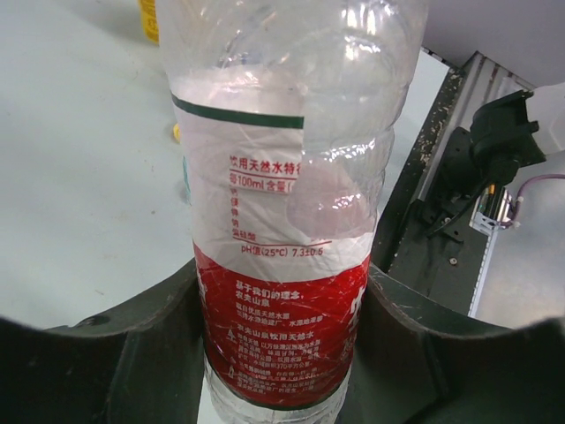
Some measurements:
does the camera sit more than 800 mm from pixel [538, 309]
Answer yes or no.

No.

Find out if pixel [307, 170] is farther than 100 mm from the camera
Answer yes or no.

No.

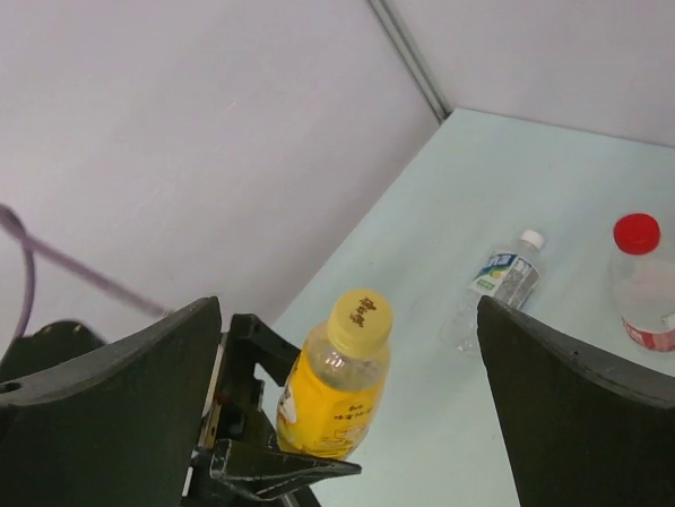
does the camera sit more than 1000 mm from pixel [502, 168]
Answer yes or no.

No.

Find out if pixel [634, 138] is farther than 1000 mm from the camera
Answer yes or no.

No.

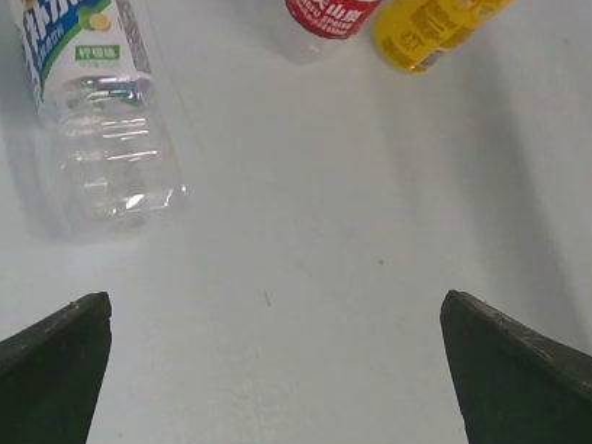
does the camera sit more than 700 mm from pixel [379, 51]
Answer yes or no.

No.

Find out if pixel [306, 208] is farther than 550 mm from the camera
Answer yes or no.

No.

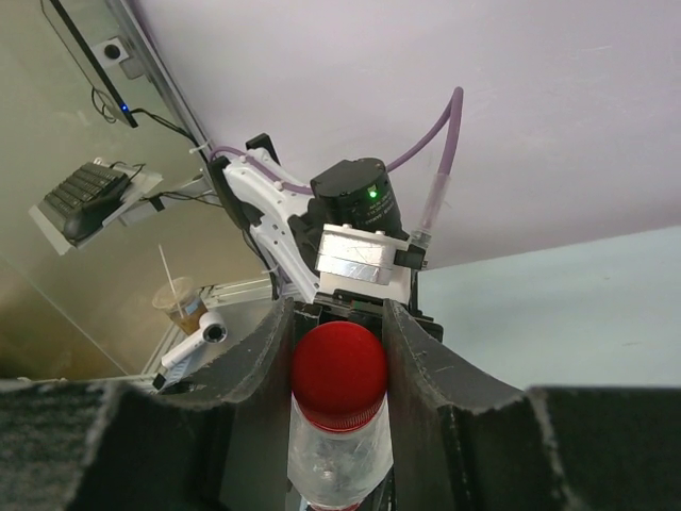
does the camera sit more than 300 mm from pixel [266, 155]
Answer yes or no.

Yes.

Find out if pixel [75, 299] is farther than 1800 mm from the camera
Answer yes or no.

No.

